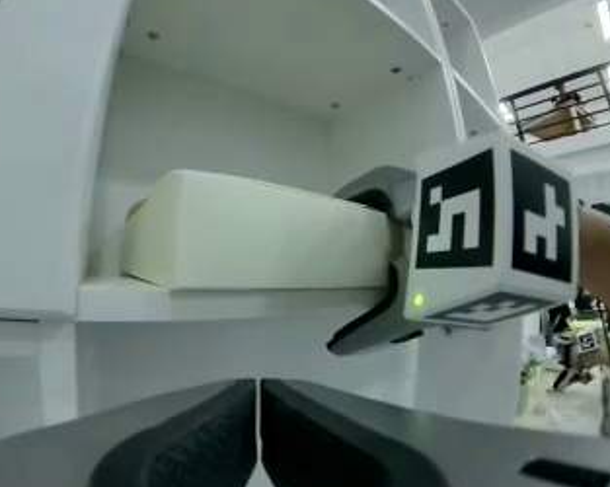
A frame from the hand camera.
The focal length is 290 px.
Checking: how far is the point at (318, 106) from the point at (322, 293) in meters? Answer: roughly 0.418 metres
Give me the range from the camera to the point at (293, 121). I need it in meters. Answer: The point at (293, 121) sits about 0.496 metres away.
Which is closer to the camera if you compare the point at (306, 41) and the point at (322, 293)? Answer: Going with the point at (322, 293).
